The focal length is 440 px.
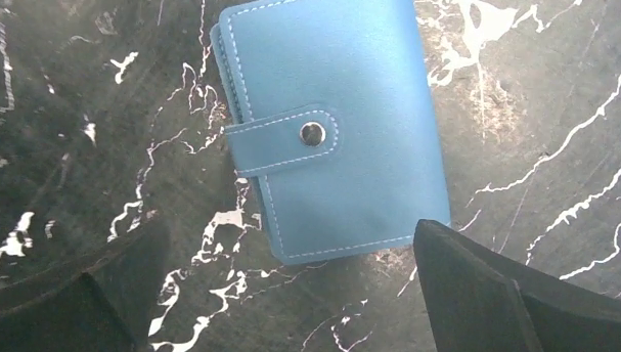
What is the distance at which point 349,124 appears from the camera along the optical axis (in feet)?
0.556

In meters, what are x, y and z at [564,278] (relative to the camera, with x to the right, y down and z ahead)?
(0.113, 0.046, 0.201)

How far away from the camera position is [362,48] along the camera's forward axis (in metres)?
0.164

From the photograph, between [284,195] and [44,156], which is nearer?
[284,195]

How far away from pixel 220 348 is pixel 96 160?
0.358ft

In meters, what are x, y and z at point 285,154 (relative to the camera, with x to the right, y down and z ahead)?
(-0.010, -0.009, 0.172)

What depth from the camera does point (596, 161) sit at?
187mm

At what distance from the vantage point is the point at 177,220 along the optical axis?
8.04 inches

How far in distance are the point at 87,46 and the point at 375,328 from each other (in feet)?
0.599

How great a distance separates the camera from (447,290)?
0.117 m

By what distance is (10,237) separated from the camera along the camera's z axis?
0.694 ft

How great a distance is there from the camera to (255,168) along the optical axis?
0.176 metres

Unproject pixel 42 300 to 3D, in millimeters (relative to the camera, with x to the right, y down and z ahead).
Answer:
(-49, 23, 79)

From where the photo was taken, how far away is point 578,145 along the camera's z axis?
18.6cm

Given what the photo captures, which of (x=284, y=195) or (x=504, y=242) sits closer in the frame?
(x=284, y=195)

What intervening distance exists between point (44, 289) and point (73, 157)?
0.131 meters

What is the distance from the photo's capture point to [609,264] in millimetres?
198

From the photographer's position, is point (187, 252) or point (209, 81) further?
point (187, 252)

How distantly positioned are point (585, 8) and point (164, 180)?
18.8 cm

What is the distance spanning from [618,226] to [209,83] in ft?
0.612

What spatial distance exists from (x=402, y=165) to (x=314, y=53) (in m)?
0.054
